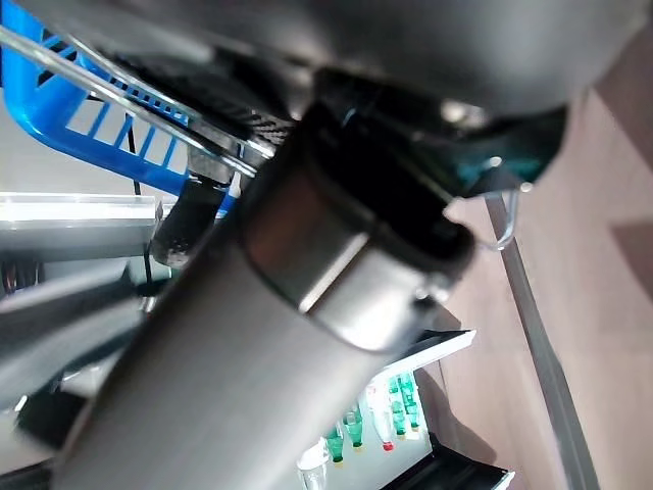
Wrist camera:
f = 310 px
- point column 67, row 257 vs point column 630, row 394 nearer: point column 67, row 257
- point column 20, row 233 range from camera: 45 cm
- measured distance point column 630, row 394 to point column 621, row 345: 14 cm
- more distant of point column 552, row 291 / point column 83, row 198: point column 552, row 291
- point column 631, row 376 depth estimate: 84 cm
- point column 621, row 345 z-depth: 85 cm
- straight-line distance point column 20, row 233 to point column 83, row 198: 10 cm
